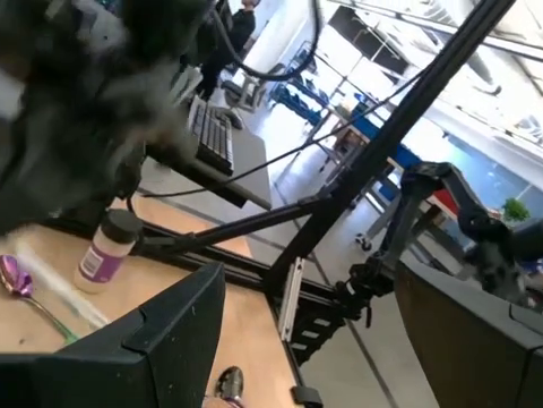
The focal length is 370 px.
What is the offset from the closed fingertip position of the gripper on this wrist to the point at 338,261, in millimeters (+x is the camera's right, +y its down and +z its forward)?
(642, 535, 3436)

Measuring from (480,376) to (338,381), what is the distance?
229.2cm

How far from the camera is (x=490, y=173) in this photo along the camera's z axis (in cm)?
480.9

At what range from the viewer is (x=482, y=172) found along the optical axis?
4.85 m

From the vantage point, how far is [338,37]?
473.7 cm

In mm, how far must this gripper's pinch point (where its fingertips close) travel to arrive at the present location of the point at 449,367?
44

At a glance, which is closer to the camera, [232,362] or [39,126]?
[39,126]

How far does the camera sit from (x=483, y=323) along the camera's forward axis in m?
0.07

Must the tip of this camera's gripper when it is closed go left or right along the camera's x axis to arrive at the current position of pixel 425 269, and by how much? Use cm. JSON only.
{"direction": "right", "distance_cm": 3.0}

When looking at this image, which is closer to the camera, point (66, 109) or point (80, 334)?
point (66, 109)

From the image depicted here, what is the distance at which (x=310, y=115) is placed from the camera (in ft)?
16.34

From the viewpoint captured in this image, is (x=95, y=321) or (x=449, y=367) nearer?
(x=449, y=367)

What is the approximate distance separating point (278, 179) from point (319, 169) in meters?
1.29

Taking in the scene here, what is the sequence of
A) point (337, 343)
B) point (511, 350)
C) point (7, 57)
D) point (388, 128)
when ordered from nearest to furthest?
point (511, 350) < point (7, 57) < point (388, 128) < point (337, 343)

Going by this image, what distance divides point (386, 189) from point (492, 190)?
1461 mm

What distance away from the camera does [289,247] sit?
0.69m

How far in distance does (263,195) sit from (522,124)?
197.15 inches

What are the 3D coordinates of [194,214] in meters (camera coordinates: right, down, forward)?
(-0.166, 0.023, 0.789)

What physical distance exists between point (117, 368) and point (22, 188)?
0.645ft

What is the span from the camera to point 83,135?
21.5 centimetres

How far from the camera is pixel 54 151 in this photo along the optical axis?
0.21 meters

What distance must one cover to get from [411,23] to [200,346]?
506.9cm

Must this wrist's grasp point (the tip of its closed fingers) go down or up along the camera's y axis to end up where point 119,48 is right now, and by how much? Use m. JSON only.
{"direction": "up", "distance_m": 0.117}

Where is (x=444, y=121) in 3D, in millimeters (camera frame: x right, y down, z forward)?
(2353, -1117, 4969)

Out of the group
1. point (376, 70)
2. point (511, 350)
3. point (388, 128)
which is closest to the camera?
point (511, 350)

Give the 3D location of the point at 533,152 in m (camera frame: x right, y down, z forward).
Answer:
(3.341, -0.655, 4.616)

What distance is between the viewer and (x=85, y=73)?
21.7 centimetres
